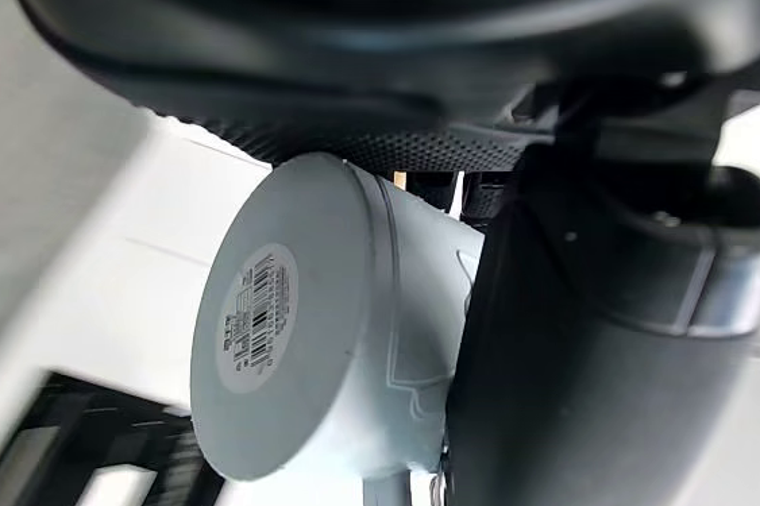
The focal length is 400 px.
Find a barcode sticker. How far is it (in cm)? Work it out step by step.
Location: (259, 308)
Opposite edges: (236, 391), (278, 245)
Span in pixels = sqrt((278 - 236)^2 + (391 - 245)^2) = 152 px
Actual span ≈ 3.2 cm
Depth = focal length * actual span / span in pixels = 400 * 3.2 / 152 = 8.4 cm
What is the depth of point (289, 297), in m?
0.078
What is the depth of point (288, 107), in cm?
5.5
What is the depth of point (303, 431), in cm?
6.5
